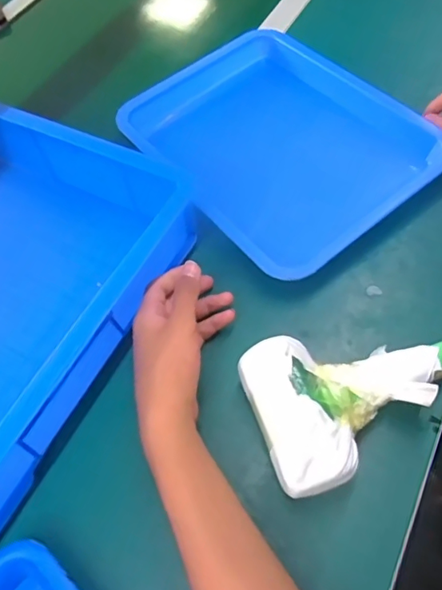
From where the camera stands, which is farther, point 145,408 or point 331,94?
point 331,94

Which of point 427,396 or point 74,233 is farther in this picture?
point 74,233

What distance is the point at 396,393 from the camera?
0.413 m

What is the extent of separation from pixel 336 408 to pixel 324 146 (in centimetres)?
37.1

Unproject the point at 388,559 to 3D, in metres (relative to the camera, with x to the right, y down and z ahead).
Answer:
(0.124, 0.191, 0.412)

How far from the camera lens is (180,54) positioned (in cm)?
131.3

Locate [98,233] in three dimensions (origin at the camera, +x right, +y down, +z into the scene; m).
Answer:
(-0.135, -0.070, 0.557)

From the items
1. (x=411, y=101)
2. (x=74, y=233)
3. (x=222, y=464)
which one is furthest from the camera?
(x=411, y=101)

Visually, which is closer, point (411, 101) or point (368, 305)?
point (368, 305)

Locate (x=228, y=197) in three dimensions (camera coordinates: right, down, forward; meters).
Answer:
(0.012, -0.142, 0.713)

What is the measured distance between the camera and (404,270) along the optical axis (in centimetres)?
50.5

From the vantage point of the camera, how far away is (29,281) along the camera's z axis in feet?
1.806

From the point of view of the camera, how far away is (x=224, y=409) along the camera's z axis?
1.519 feet

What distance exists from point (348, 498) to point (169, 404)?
16.3cm

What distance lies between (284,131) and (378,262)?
257mm

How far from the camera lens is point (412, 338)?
473 mm

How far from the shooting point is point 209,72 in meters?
0.653

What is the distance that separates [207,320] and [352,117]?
327mm

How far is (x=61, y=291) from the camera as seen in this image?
53.3 centimetres

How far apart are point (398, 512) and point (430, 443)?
58mm

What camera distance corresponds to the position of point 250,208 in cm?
71.3

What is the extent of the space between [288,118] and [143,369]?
0.418 metres

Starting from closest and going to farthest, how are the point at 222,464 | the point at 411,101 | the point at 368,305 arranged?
the point at 222,464 → the point at 368,305 → the point at 411,101
